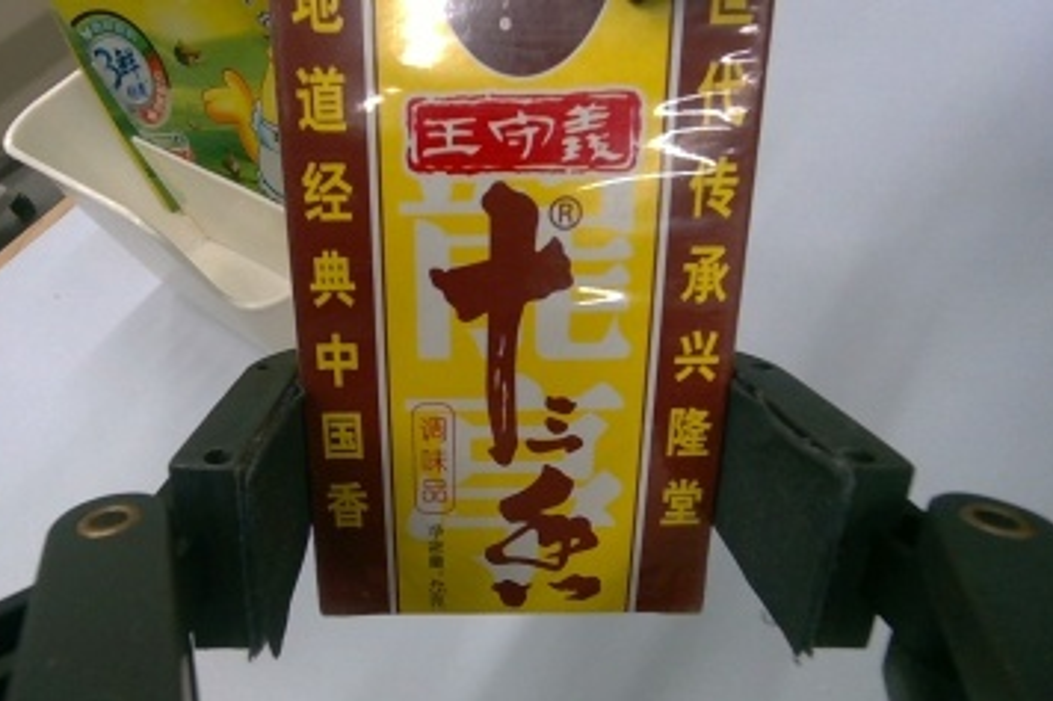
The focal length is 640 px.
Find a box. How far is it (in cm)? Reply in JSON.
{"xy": [522, 137], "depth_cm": 7.3}
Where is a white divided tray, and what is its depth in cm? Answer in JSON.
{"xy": [211, 246], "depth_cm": 30.7}
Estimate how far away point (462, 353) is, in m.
0.078
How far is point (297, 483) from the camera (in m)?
0.079
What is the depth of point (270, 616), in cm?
7.0
